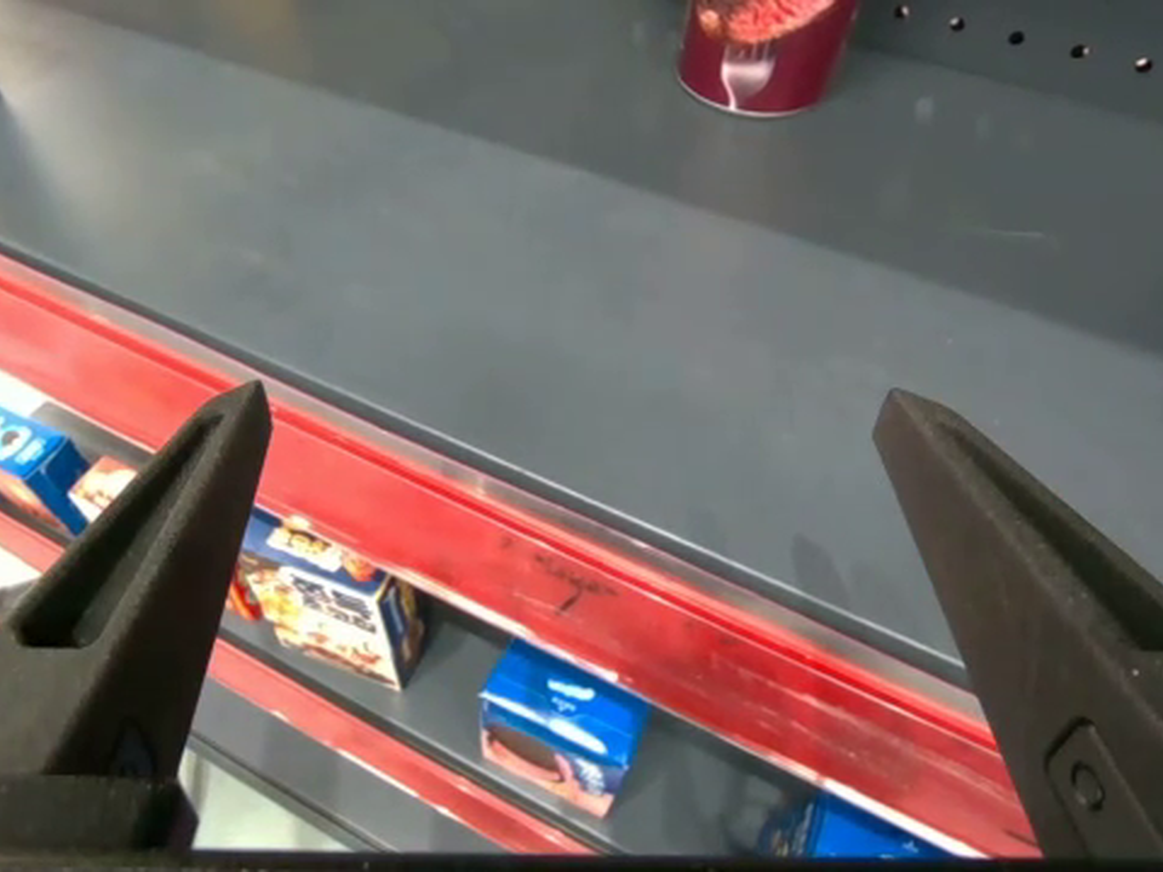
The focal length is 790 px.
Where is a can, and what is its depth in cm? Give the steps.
Position in the image: (759, 44)
Edge pixels: (682, 58), (839, 58)
Size in pixels = 839 - 682 = 157 px
Actual size: about 6.9 cm
Depth = focal length * actual size / size in pixels = 790 * 6.9 / 157 = 34.7 cm
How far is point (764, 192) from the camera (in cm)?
32.9
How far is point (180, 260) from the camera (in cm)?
29.8
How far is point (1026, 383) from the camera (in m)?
0.276
